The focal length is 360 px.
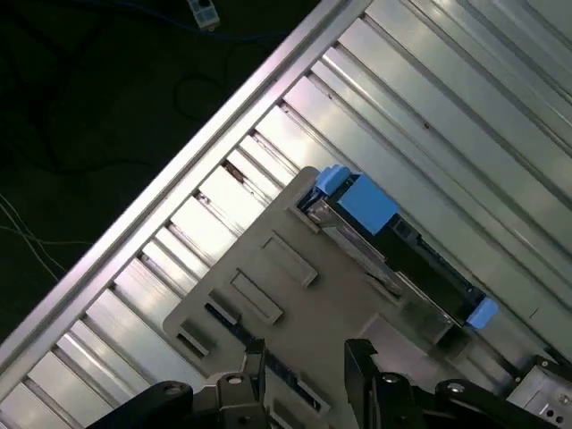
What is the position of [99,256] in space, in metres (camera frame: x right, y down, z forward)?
(-0.175, 0.037, 0.335)

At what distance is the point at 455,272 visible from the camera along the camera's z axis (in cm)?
18.6

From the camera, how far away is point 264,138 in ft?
1.124

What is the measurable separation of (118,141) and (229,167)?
0.983 metres

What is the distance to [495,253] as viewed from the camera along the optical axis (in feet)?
1.116

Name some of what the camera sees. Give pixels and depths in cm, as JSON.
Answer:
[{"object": "fixture", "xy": [268, 268], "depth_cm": 32.8}, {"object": "disk", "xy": [393, 259], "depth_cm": 18.5}]

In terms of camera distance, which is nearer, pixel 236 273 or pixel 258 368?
pixel 258 368

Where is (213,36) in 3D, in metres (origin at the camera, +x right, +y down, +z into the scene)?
(-0.237, -0.611, 1.181)

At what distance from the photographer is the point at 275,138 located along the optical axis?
34.2cm

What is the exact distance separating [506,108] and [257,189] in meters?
0.257

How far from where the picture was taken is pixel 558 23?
1.144 feet

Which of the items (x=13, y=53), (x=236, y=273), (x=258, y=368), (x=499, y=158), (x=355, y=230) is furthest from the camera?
(x=13, y=53)

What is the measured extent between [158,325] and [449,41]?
0.396 metres

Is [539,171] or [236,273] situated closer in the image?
[236,273]

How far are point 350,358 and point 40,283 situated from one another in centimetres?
133.0

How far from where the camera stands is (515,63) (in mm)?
347

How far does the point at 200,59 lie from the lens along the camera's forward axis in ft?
3.866

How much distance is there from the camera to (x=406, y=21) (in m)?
0.347
